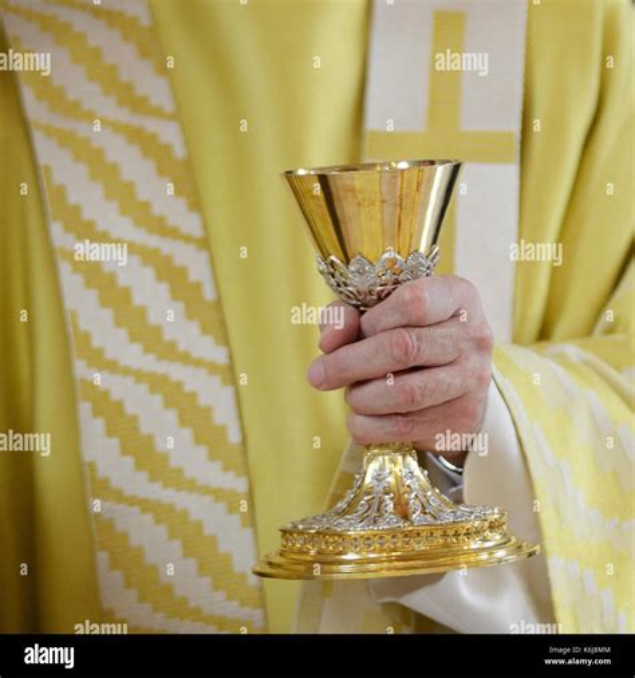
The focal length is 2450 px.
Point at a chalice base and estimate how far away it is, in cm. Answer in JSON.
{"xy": [393, 528], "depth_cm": 122.7}
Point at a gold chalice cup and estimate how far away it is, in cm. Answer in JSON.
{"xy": [390, 477], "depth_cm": 126.7}
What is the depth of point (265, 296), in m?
1.466
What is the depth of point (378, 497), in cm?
125.8
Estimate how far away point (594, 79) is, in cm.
151.1
